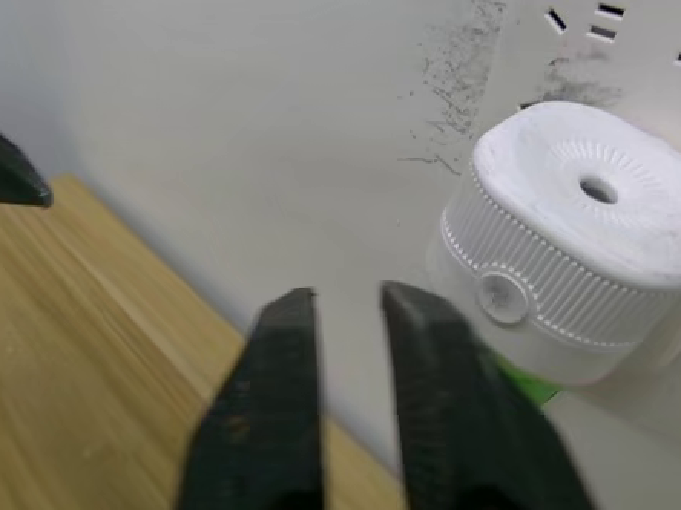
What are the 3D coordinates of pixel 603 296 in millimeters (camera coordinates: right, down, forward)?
(60, 10, 140)

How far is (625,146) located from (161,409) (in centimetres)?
30.5

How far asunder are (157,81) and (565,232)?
35.5cm

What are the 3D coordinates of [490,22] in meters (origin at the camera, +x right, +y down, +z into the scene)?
(0.055, -0.085, 0.220)

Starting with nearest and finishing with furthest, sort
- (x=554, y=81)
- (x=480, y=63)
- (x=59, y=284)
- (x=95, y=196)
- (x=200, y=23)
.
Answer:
1. (x=554, y=81)
2. (x=480, y=63)
3. (x=200, y=23)
4. (x=59, y=284)
5. (x=95, y=196)

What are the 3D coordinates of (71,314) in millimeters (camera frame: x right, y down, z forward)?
(-195, 44, 425)

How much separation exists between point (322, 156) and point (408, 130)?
6.3 cm

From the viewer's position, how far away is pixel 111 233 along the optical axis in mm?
509

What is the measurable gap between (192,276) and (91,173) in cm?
18.1

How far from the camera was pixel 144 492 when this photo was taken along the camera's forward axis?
0.33m

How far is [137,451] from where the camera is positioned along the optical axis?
345mm

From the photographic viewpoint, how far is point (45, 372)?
0.38 m

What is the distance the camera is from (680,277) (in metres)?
0.14

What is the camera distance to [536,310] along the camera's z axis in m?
0.15

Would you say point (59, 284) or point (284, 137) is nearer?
point (284, 137)

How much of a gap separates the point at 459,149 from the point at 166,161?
0.28 metres

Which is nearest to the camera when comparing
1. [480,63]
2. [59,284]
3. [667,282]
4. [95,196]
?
[667,282]

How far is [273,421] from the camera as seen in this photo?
0.07 meters

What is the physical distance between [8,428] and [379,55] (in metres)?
0.30

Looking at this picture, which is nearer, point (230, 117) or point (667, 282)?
point (667, 282)

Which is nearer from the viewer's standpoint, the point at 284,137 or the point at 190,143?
the point at 284,137

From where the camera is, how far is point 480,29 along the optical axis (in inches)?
8.81

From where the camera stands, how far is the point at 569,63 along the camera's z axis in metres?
0.18
